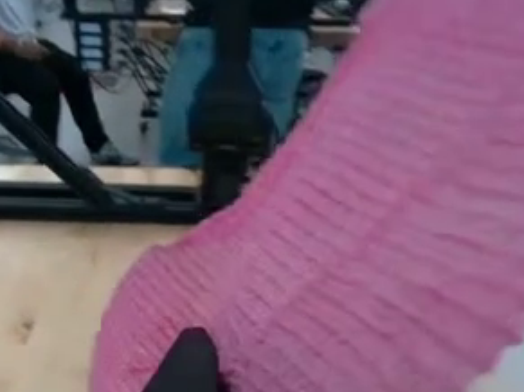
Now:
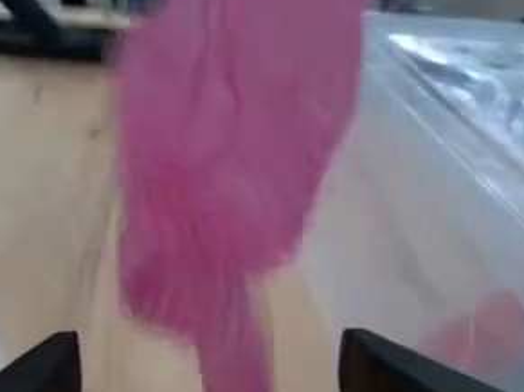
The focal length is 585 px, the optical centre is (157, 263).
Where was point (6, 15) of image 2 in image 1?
[57, 183]
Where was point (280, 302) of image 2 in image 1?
out of view
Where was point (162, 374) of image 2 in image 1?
out of view
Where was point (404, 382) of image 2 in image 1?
on the gripper
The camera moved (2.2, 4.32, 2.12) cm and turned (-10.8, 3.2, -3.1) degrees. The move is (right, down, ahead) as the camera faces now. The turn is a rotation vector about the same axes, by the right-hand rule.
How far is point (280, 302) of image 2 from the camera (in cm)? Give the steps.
Same point in image 1: out of view, so can't triangulate
Depth: about 36.5 cm
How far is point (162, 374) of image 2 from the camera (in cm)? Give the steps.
Same point in image 1: out of view, so can't triangulate
Depth: about 31.2 cm
